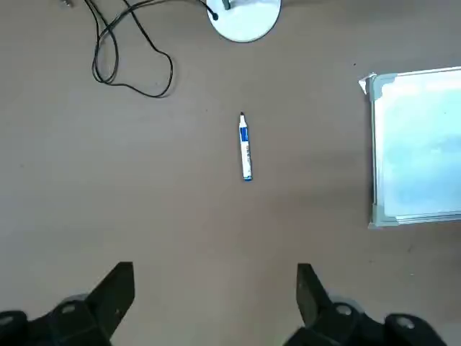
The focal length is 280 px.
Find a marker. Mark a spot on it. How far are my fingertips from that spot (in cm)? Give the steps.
Where the fingertips would meet: pixel (216, 267), depth ≈ 15.6 cm
Marker: pixel (242, 126), depth ≈ 55.1 cm
Ahead = object depth − fingertip depth = 55.1 − 15.6 = 39.5 cm
Right of the fingertips ≈ 2.9 cm
Down from the fingertips ≈ -15.0 cm
Distance = √(ahead² + right² + down²) = √(39.5² + 2.9² + (-15.0)²) = 42.4 cm
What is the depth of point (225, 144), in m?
0.57
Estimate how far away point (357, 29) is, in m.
0.52
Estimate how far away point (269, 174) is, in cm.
57.2
